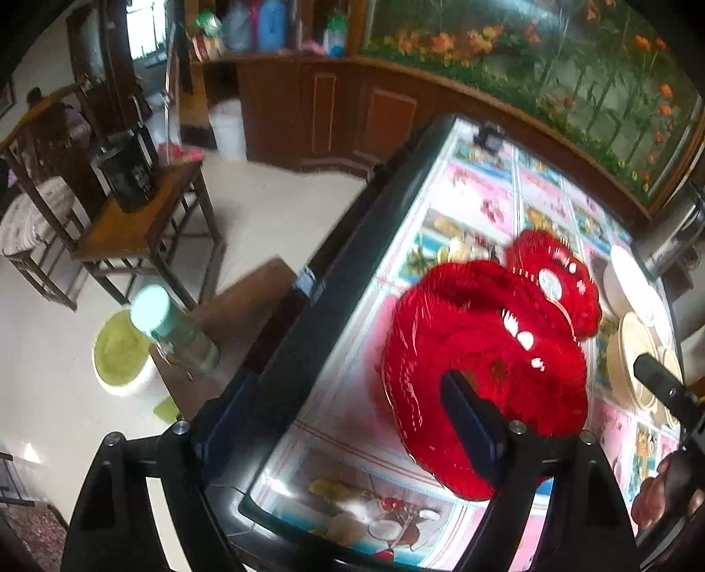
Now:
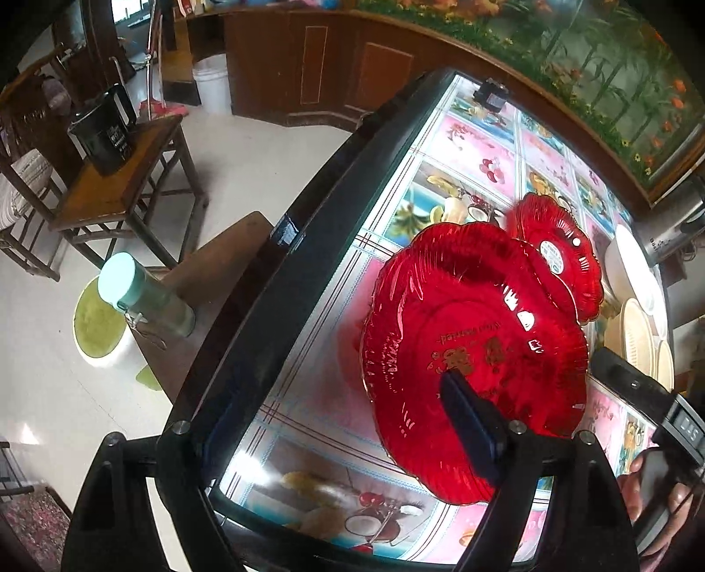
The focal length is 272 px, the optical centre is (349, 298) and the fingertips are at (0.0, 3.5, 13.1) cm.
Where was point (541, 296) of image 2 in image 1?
[540, 320]
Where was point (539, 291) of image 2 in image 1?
[537, 315]
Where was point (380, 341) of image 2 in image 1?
[397, 364]
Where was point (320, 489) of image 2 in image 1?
[345, 495]
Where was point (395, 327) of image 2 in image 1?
[410, 351]
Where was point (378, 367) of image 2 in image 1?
[397, 385]
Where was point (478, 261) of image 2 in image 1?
[480, 293]
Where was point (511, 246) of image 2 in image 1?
[510, 278]
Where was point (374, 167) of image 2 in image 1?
[386, 217]
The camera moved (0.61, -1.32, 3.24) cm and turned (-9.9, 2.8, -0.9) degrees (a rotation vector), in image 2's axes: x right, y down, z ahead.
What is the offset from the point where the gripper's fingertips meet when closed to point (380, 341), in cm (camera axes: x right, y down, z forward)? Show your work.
Match in image 1: (397, 364)
Lens distortion: too large to triangulate
Depth by eye ≈ 16.9 cm
Right of the camera = (x - centre x) · depth / focal length = (380 - 349) · 16.9 / 272 = 1.9 cm
Down from the camera = (y - centre y) · depth / focal length = (341 - 298) · 16.9 / 272 = 2.7 cm
From the fingertips = (right, down, depth) - fingertips = (1.9, 2.7, 16.9) - (0.0, 3.5, 13.1) = (1.9, -0.8, 3.8) cm
Would the fingertips close on that exact spot? no
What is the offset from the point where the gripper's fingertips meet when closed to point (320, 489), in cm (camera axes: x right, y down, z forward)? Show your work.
Match in image 1: (345, 495)
Lens distortion: large, but it has little effect on this depth
Without the rotation = (345, 495) rotated by (9.9, -2.8, 0.9) degrees = (330, 431)
Disparity in y = 431 - 489 = -58 px
Pixels from centre = 431 - 298 = 133 px
Depth = (focal length · move down - pixels from centre · move ahead) / disparity = (272 · (-1.32) - 133 · 3.24) / (-58) = (-359.04 - 430.92) / (-58) = -789.96 / (-58) = 13.6 cm
Right of the camera ≈ -1.8 cm
Down from the camera ≈ 11.8 cm
From the fingertips = (right, down, depth) - fingertips = (-1.8, 11.8, 13.6) - (0.0, 3.5, 13.1) = (-1.8, 8.3, 0.5) cm
Would the fingertips close on that exact spot? no
